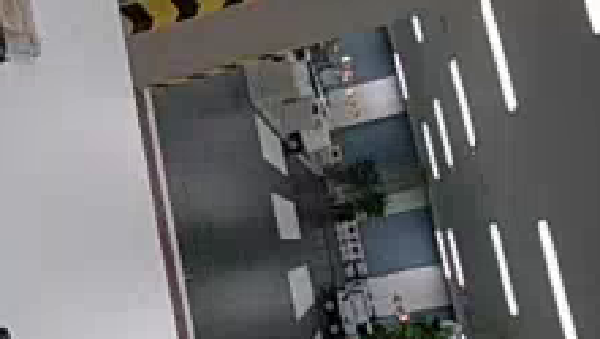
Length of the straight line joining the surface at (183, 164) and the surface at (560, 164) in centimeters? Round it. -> 352 cm.
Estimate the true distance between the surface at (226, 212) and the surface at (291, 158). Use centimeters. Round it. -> 502 cm.
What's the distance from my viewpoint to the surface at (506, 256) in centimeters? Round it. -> 832 cm.
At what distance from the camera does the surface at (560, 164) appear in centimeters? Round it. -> 546 cm.
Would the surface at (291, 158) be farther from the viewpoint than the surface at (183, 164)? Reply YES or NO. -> YES.
